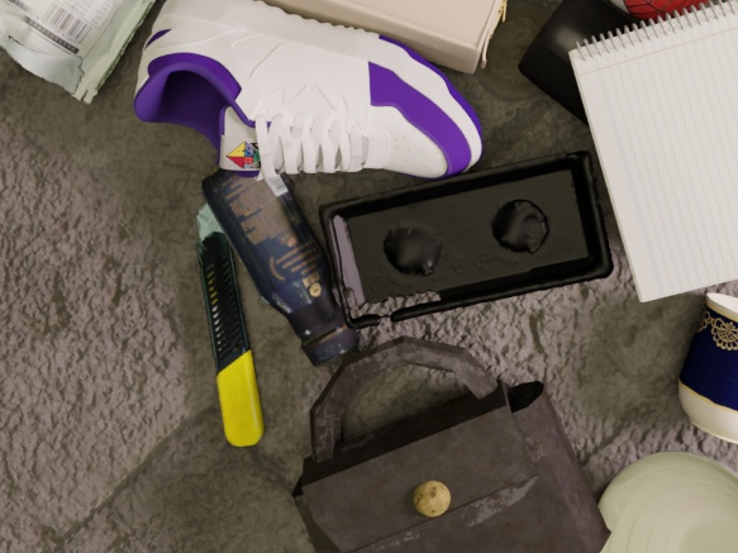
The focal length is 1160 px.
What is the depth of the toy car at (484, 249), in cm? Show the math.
Edges: (330, 268), (602, 210)
True size across the view ≈ 19.8 cm
Size in pixels = √((602 - 330)² + (268 - 210)²) = 278 px
Distance from the camera = focal length × true size / size in pixels = 1160 × 19.8 / 278 = 82.6 cm
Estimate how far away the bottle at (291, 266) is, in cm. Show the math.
Edges: (222, 169), (335, 359)
True size across the view ≈ 15.9 cm
Size in pixels = √((335 - 222)² + (359 - 169)²) = 221 px
Distance from the camera = focal length × true size / size in pixels = 1160 × 15.9 / 221 = 83.5 cm
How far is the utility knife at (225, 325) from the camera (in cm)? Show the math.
Edges: (207, 205), (247, 448)
True size across the view ≈ 18.2 cm
Size in pixels = √((247 - 207)² + (448 - 205)²) = 246 px
Distance from the camera = focal length × true size / size in pixels = 1160 × 18.2 / 246 = 85.8 cm
